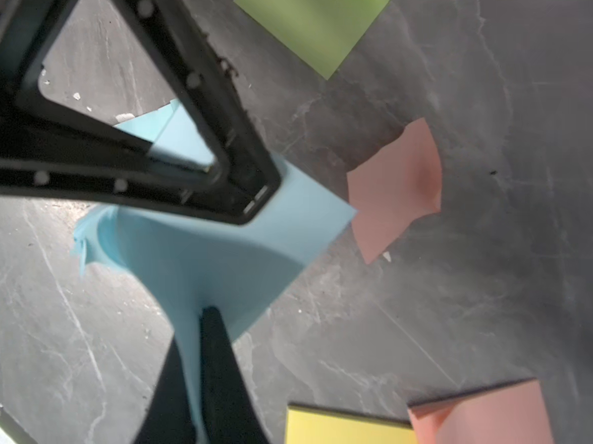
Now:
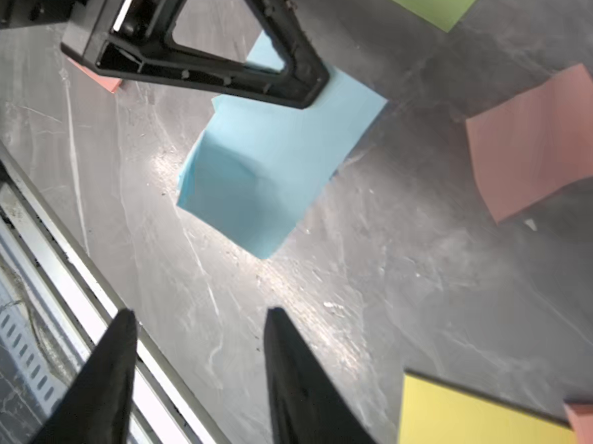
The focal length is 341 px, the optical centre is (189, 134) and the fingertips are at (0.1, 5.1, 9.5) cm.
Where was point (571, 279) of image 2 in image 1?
[414, 301]
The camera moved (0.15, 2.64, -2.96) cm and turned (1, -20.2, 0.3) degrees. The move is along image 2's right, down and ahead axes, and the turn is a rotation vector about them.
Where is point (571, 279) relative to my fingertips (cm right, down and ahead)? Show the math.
Same point in image 1: (414, 301)
Lens distortion: small
Without the rotation = (414, 301) rotated by (-1, 20.2, -0.3) degrees = (658, 377)
Parallax in y = 377 − 279 = 98 px
Pixels from centre = 377 − 134 = 243 px
Depth = (focal length × move down − pixels from centre × move ahead) ÷ parallax = (341 × 2.64 − 243 × (-2.96)) ÷ 98 = (900.24 − (-719.28)) ÷ 98 = 1619.52 ÷ 98 = 16.5 cm
Right of the camera ≈ 18.6 cm
Down from the camera ≈ 6.6 cm
Offset = (right, down, depth) − fingertips = (18.6, 6.6, 16.5) − (0.1, 5.1, 9.5) = (18.5, 1.5, 7.0) cm
If I closed now, would that point be between the fingertips? no
